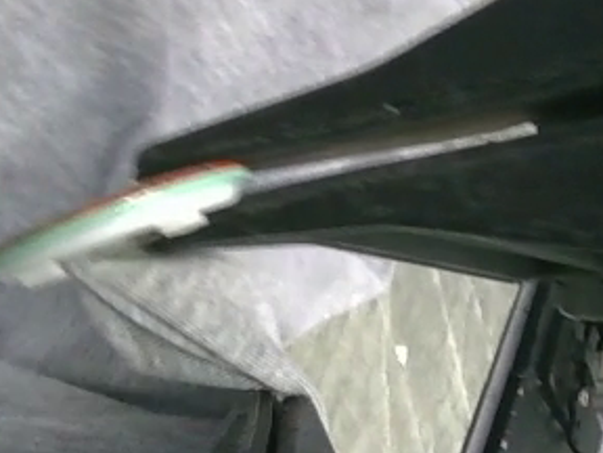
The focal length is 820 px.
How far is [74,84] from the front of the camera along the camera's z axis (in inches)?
9.14

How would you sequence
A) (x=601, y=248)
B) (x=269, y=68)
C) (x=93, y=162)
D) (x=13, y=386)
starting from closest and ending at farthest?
(x=601, y=248), (x=13, y=386), (x=93, y=162), (x=269, y=68)

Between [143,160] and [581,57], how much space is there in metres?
0.07

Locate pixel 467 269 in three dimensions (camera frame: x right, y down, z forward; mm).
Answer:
(32, 8, 156)

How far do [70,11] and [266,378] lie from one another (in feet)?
0.47

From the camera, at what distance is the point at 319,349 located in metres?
0.31

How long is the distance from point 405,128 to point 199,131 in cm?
3.2

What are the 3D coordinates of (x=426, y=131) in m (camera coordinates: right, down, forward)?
(0.017, -0.013, 0.114)

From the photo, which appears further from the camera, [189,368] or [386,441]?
[386,441]

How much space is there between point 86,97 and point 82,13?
0.077 feet

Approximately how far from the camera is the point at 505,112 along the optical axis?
0.356ft

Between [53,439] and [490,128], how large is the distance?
0.359 feet

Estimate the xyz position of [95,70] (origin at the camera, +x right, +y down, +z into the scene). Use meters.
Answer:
(-0.058, -0.044, 0.239)

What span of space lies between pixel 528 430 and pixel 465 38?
0.39 meters

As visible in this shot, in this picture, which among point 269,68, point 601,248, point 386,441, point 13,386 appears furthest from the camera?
point 386,441

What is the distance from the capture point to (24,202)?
0.21 meters

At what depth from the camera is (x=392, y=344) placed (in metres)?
0.35

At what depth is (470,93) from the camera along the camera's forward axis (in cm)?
10.8

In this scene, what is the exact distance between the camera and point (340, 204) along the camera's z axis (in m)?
0.12

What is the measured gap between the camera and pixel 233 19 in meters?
0.29

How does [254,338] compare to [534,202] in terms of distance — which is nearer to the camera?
[534,202]

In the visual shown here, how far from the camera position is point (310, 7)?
1.093ft

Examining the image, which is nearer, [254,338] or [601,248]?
[601,248]
